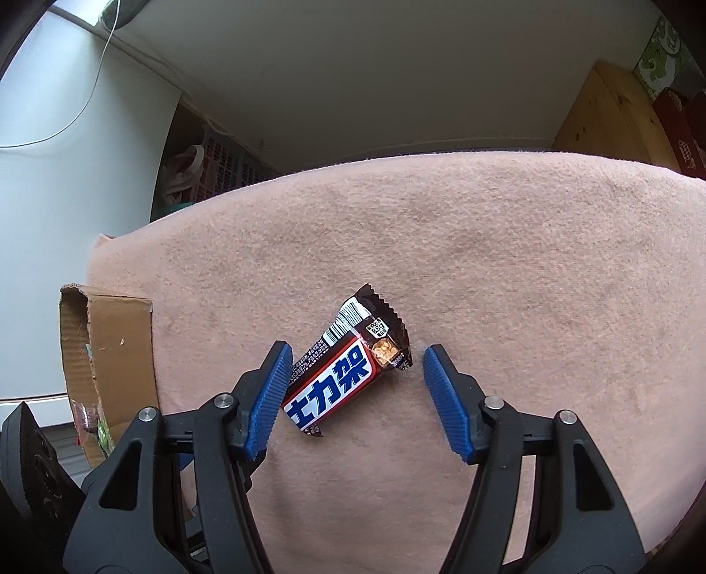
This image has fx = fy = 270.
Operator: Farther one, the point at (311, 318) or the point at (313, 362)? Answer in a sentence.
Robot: That would be the point at (311, 318).
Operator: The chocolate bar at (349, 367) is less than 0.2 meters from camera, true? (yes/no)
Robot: yes
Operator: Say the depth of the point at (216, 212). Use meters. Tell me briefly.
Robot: 0.163 meters.
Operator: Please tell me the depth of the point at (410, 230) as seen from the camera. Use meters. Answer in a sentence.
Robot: I'd estimate 0.125 meters.
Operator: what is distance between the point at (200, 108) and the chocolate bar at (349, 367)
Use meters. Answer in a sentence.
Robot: I'd say 0.719 meters.
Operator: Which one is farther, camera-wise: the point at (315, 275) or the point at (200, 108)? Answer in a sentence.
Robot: The point at (200, 108) is further away.
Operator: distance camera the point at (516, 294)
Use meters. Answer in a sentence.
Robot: It's 0.109 meters away.
